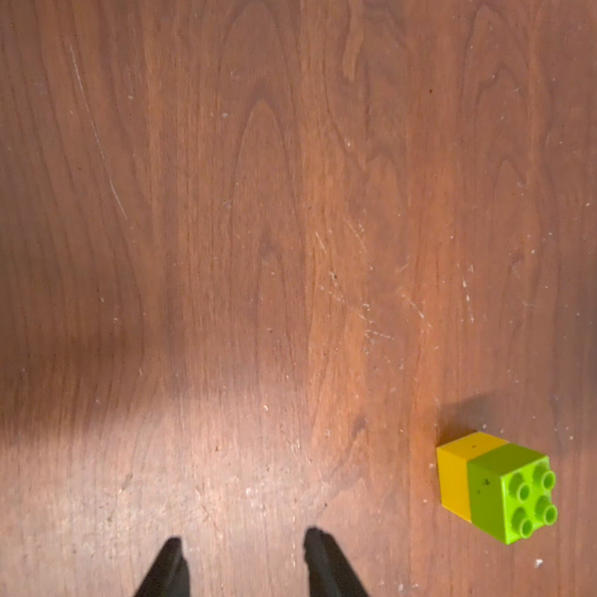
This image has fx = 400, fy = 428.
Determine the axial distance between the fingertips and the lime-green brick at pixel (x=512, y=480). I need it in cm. 6.9 cm
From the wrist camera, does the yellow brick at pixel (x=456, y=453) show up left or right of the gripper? right
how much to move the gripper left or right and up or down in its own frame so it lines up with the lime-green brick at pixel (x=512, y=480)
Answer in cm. right 11.8 cm / down 5.9 cm
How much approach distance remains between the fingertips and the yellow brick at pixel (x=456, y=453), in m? 0.088 m
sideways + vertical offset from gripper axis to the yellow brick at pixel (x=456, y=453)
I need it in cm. right 10.2 cm / down 6.2 cm
